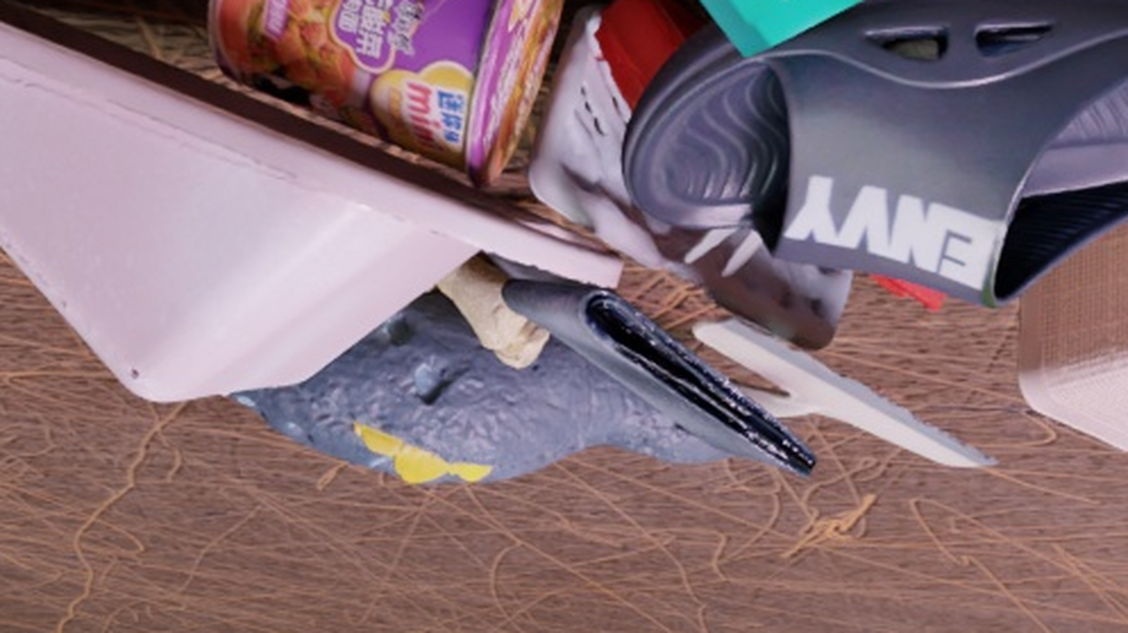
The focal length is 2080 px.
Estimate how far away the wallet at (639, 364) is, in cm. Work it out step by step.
Endpoints: (530, 278), (810, 475)
True size ≈ 13.6 cm
Apparent size = √((810 - 530)² + (475 - 278)²) = 342 px
Depth = focal length · true size / apparent size = 2080 · 13.6 / 342 = 82.7 cm
